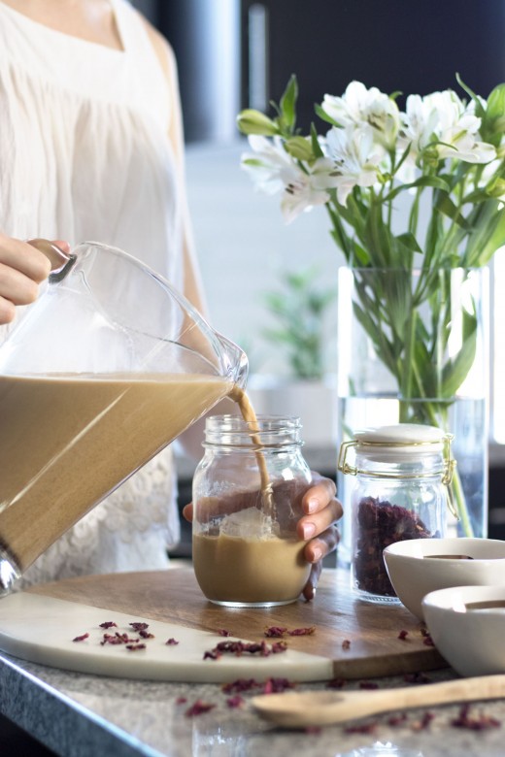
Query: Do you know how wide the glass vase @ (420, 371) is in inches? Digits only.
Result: 4.7
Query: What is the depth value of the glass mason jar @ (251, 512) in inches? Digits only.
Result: 43.0
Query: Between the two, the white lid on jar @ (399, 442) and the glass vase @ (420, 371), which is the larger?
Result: glass vase
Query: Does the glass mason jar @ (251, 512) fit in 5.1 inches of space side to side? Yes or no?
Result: Yes.
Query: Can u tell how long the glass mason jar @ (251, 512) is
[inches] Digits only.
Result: 5.3
